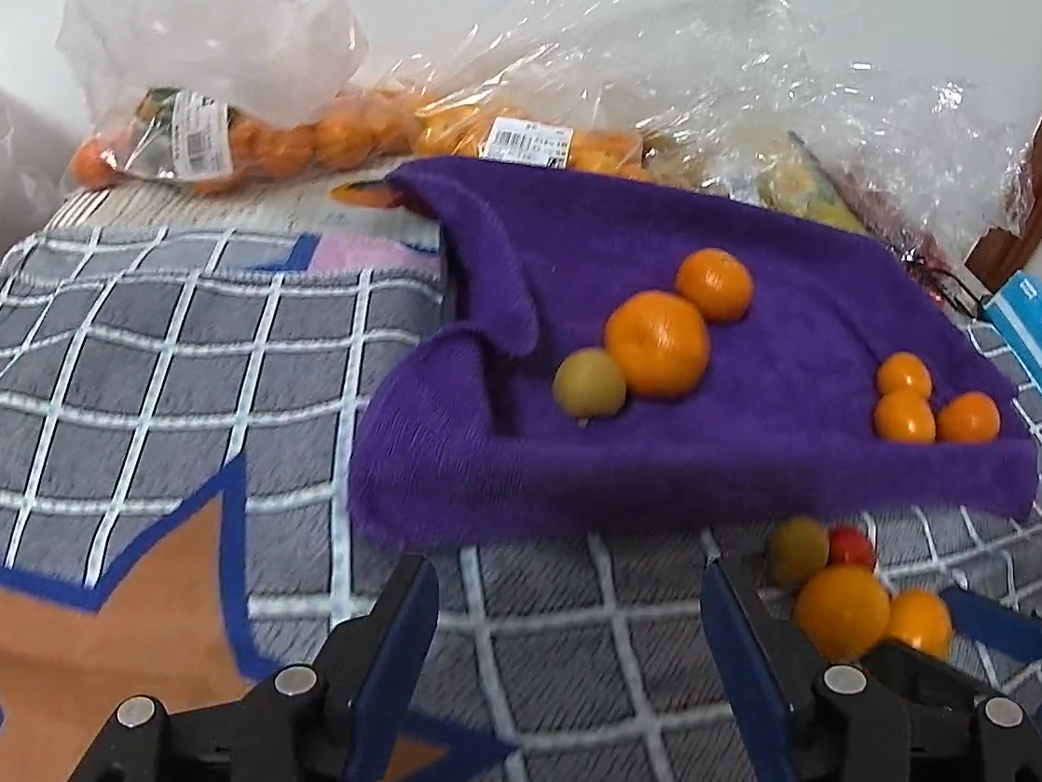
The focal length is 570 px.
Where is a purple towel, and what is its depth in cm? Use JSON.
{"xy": [467, 450], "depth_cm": 15.8}
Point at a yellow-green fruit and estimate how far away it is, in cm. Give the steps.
Pixel: (586, 383)
Endpoints: (553, 387), (624, 379)
Span in pixels = sqrt((624 - 553)^2 + (387 - 379)^2) = 71 px
Real span ≈ 2.7 cm
Depth = focal length * real span / span in pixels = 570 * 2.7 / 71 = 21.7 cm
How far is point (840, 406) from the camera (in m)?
0.276
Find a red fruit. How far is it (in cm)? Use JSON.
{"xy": [850, 547], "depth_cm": 19.4}
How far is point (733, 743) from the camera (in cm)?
14.9
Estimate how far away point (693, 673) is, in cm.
16.4
